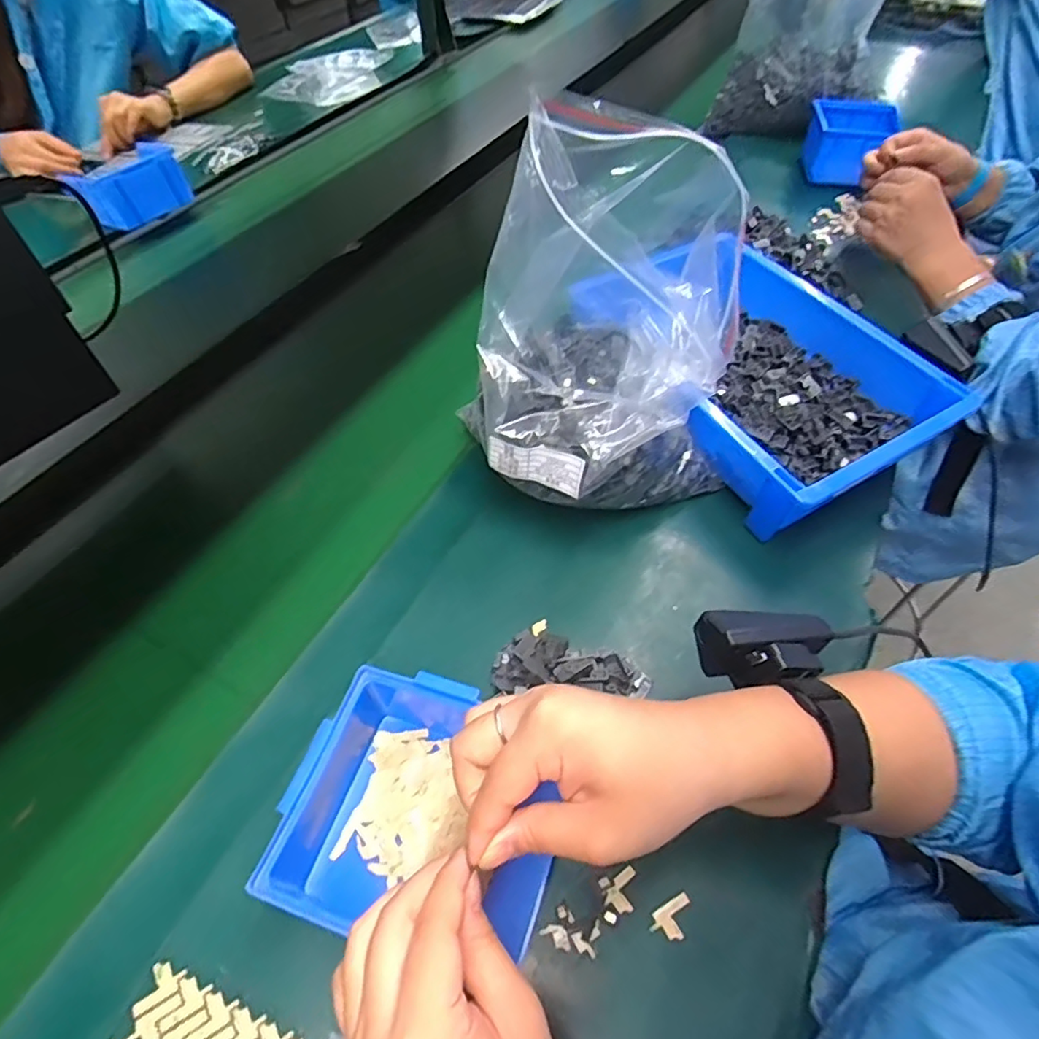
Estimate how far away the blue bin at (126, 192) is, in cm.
81.3
